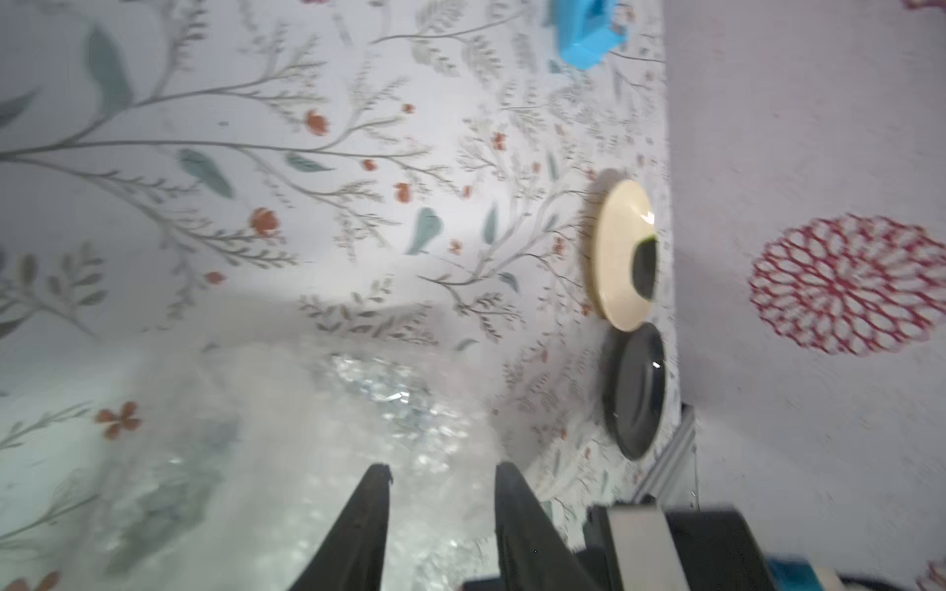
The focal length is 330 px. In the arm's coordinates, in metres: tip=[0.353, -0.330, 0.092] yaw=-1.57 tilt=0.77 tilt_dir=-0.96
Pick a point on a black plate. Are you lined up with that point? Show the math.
Black plate: pixel (637, 394)
Going straight down, the gripper lands at: (339, 389)
Gap right in the image ≈ 0.380 m
Gap up in the image ≈ -0.090 m
Image right, in the arm's axes = (cos(yaw), sin(yaw)) = (cos(-1.57), sin(-1.57)) = (0.001, -1.000)
Image up, in the arm's axes = (-sin(yaw), cos(yaw)) = (1.000, 0.001)
Move = gap right × image right + gap up × image up = 0.380 × (0.001, -1.000) + (-0.090) × (1.000, 0.001) = (-0.090, -0.380) m
Target = tip + move = (0.353, -0.330) + (-0.090, -0.380) = (0.263, -0.710) m
Length of the move = √((-0.090)² + (-0.380)²) = 0.391 m
Lined up (within 0.02 m)? 0.391 ≥ 0.02, so no
